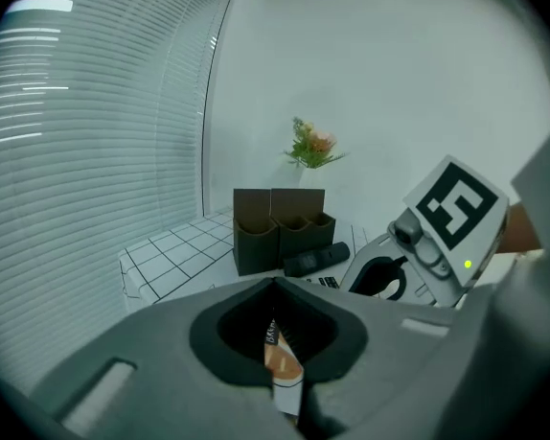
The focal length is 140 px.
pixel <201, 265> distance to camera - 29 centimeters
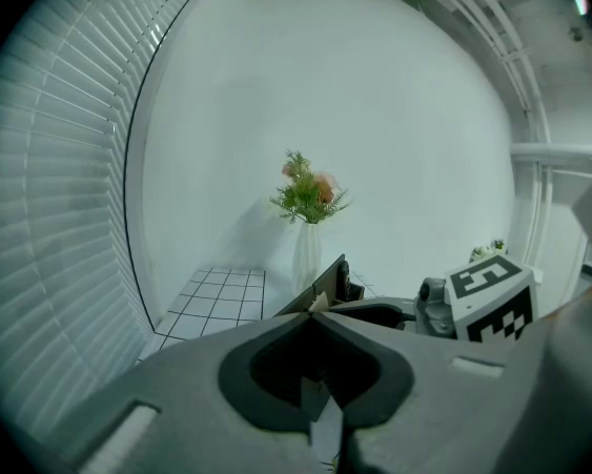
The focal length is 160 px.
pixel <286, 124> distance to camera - 47 centimeters
